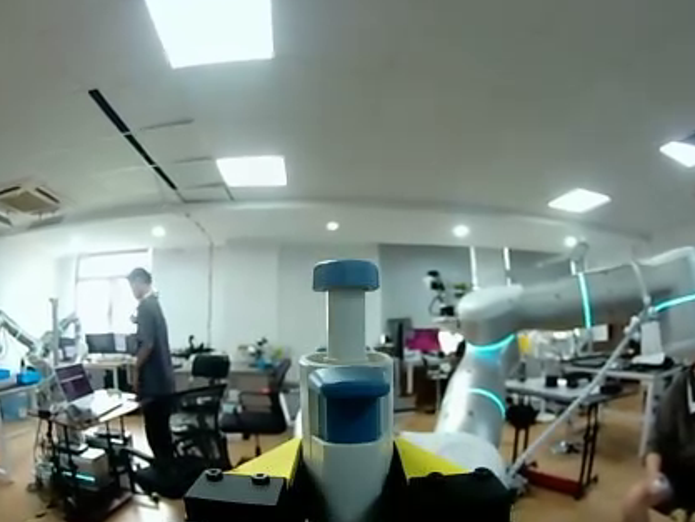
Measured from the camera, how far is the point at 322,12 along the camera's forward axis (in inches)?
55.64

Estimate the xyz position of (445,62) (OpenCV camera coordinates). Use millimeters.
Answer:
(561, -1175, 1779)

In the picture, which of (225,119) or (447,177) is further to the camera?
(447,177)

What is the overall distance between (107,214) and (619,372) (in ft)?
18.324

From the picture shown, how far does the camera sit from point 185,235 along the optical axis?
461.2 centimetres

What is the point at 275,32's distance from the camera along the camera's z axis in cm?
152.8

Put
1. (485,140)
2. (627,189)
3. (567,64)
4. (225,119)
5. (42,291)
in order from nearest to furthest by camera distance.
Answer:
1. (567,64)
2. (225,119)
3. (485,140)
4. (627,189)
5. (42,291)

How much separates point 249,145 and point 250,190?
100.1 centimetres

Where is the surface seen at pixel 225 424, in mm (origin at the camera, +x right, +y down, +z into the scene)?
(-875, 1142, 2220)

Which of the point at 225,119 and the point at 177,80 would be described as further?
the point at 225,119

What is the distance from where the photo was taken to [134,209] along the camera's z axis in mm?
3566

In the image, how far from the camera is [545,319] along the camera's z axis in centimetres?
54.5

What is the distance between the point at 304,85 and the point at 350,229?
9.773 ft

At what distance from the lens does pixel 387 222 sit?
4.625 meters

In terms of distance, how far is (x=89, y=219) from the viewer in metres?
3.440

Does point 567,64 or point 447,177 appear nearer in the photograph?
point 567,64

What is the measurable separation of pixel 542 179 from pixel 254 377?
12.130 ft

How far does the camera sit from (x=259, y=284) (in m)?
5.088

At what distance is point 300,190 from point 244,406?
2.241 metres

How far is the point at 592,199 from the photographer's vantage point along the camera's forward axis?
3609 millimetres

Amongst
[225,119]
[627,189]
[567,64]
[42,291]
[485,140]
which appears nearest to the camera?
[567,64]

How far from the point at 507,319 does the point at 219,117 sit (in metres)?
2.335

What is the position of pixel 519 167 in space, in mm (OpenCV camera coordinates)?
(1649, -951, 3080)
